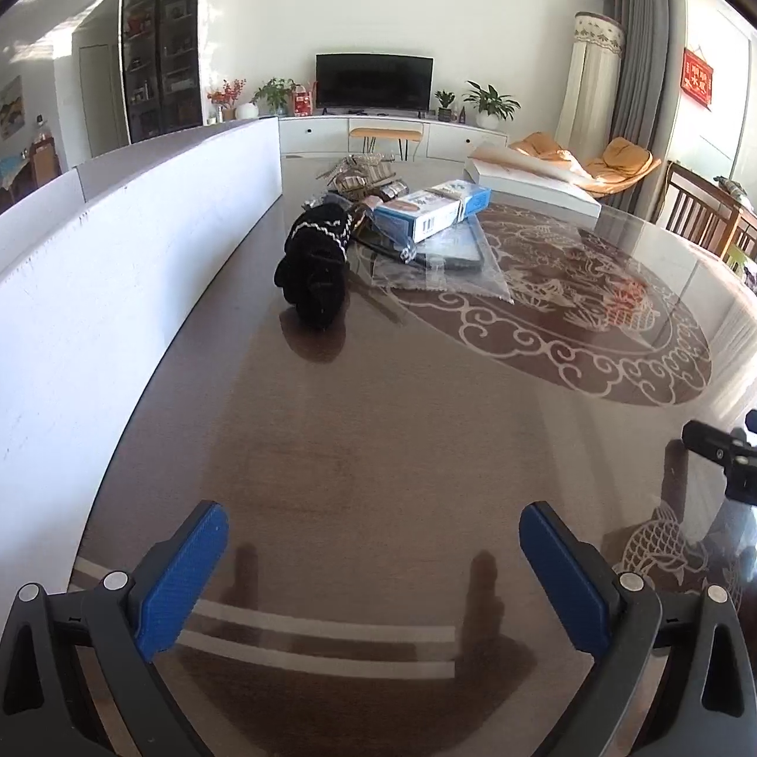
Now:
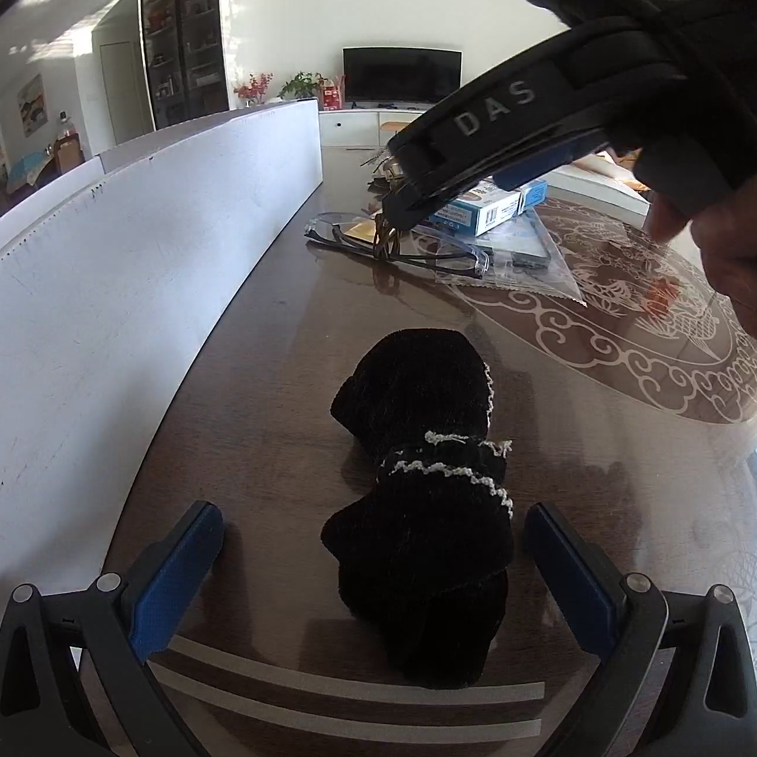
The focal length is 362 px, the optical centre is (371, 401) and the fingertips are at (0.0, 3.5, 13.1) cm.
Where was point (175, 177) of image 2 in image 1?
[148, 198]
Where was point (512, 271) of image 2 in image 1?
[444, 274]
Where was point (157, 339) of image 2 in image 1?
[131, 341]
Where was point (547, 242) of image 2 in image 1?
[483, 246]
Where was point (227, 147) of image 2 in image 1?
[195, 168]
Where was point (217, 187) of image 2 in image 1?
[184, 205]
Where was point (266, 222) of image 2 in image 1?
[227, 235]
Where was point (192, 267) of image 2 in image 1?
[160, 278]
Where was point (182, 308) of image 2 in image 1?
[150, 314]
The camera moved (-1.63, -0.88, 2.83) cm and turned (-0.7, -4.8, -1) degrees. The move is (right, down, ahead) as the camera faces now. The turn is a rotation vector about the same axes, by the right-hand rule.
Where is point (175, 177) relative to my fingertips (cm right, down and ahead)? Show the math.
Same point in image 1: (148, 198)
Lens distortion: too large to triangulate
Depth ~ 11.8 cm
Right of the camera ~ -8.5 cm
Down from the camera ~ -9.8 cm
Offset = (right, down, depth) - fingertips = (-8.5, -9.8, 11.8) - (0.0, 3.5, 13.1) = (-8.5, -13.3, -1.3) cm
Between the fingers? no
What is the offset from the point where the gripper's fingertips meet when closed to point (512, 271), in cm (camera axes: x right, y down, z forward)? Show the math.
Same point in image 1: (444, 274)
Lens distortion: too large to triangulate
Depth ~ 21.2 cm
Right of the camera ~ 9.2 cm
Down from the camera ~ -8.5 cm
Offset = (right, down, depth) - fingertips = (9.2, -8.5, 21.2) - (0.0, 3.5, 13.1) = (9.2, -12.0, 8.1) cm
Between the fingers? no
